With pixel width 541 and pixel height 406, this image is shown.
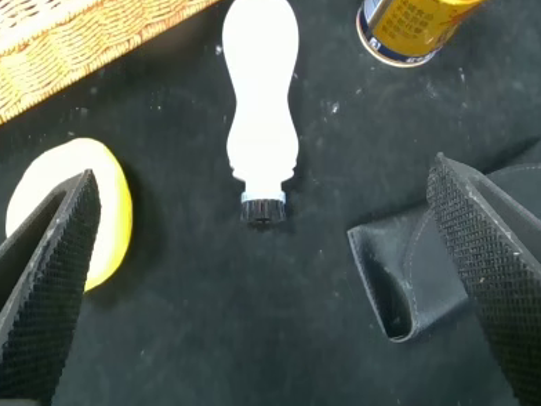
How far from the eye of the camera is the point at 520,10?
0.359 metres

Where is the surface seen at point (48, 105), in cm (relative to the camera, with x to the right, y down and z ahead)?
(-14.8, -6.5, 28.2)

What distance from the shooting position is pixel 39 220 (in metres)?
0.093

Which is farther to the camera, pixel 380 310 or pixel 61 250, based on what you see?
pixel 380 310

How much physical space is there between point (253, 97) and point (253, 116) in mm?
13

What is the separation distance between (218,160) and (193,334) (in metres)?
0.111

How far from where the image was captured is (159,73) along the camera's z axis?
0.300m

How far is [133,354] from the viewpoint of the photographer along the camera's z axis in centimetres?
25.7

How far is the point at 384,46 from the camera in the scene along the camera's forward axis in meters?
0.317

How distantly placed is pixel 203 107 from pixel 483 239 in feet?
0.763

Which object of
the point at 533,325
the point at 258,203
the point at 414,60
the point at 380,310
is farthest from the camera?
the point at 414,60

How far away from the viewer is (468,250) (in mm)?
105

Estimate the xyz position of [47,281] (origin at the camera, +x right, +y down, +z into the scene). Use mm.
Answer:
(-44, 15, 84)

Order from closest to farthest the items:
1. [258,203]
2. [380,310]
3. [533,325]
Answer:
[533,325], [258,203], [380,310]

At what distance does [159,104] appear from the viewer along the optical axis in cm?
29.5

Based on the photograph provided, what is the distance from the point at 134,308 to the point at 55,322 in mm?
183

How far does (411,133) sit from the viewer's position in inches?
12.60

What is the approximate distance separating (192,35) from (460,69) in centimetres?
19.7

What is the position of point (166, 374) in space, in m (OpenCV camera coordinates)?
(-0.061, 0.101, 0.258)

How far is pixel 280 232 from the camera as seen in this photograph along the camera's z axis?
0.947ft

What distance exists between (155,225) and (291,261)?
89 millimetres

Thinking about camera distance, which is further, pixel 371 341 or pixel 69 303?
pixel 371 341
